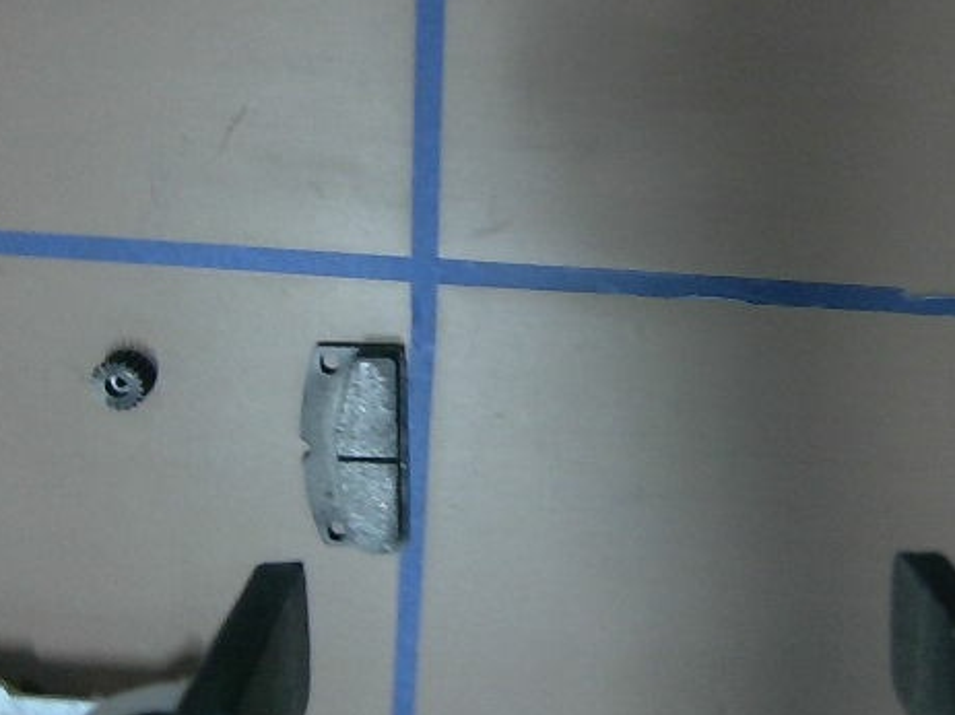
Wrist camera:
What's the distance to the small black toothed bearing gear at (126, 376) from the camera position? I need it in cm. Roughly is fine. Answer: 36 centimeters
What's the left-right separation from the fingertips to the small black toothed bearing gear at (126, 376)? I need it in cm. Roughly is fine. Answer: 16 centimeters left
